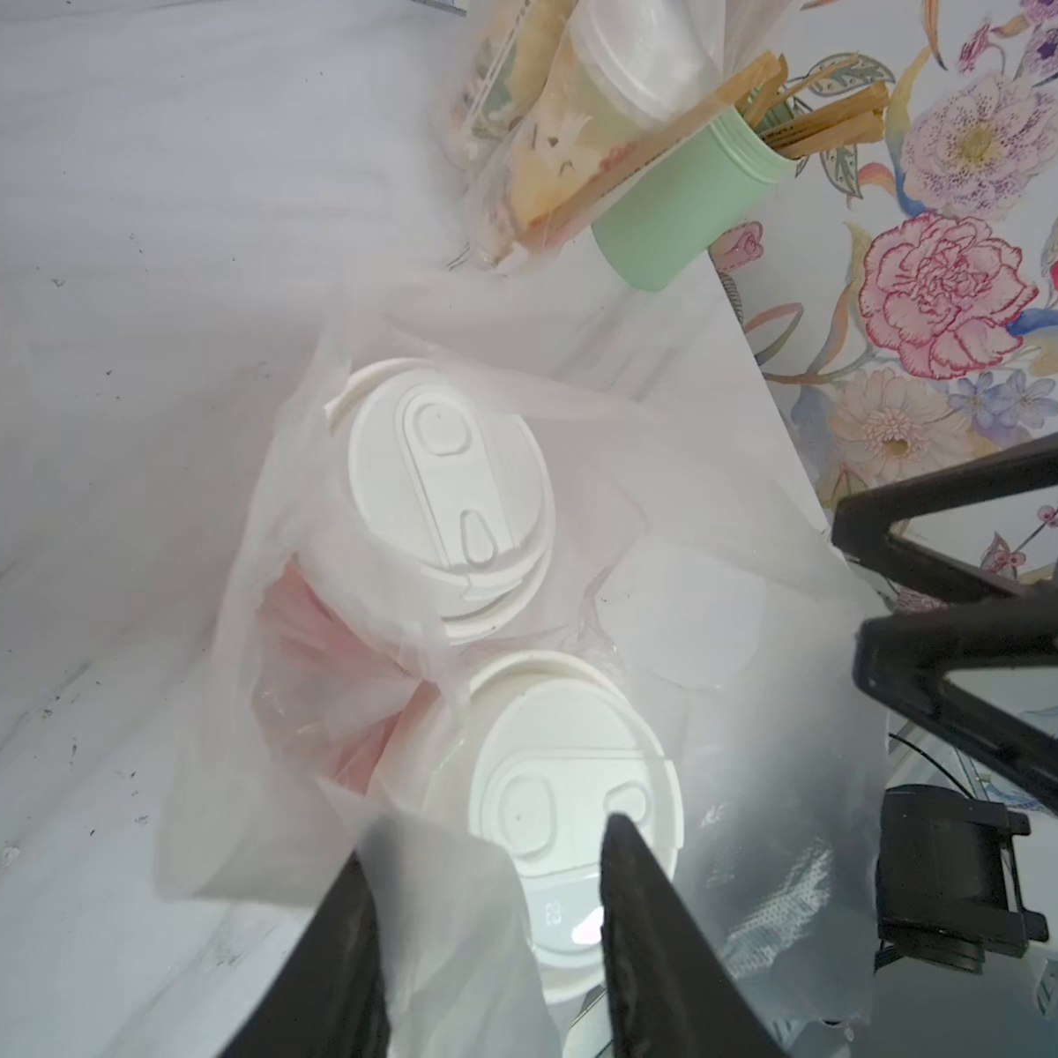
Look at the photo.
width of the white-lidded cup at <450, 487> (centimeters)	8
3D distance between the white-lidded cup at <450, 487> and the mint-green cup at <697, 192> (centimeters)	43
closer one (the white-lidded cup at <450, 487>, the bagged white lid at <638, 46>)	white-lidded cup
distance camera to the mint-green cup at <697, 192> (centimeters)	49
